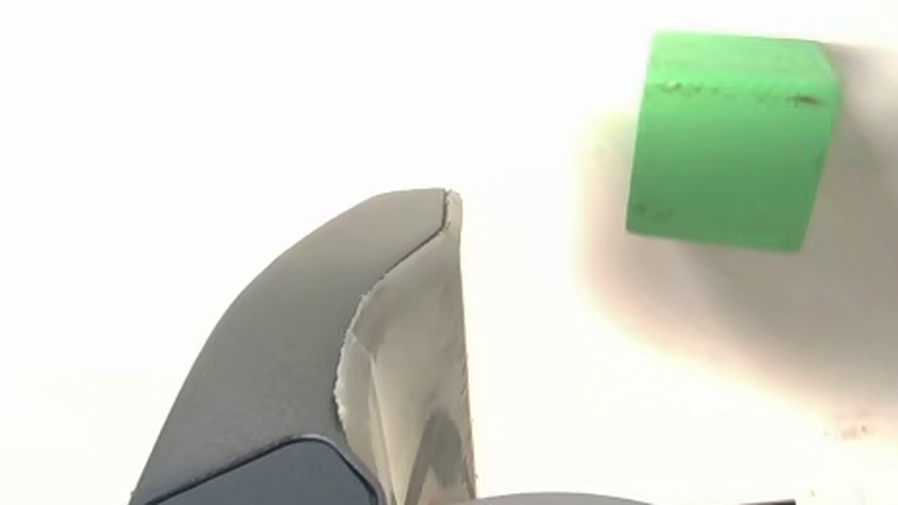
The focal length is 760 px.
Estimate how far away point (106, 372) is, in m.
0.32
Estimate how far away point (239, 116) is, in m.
0.24
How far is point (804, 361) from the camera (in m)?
0.23
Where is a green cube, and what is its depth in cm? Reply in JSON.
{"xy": [731, 141], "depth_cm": 16.2}
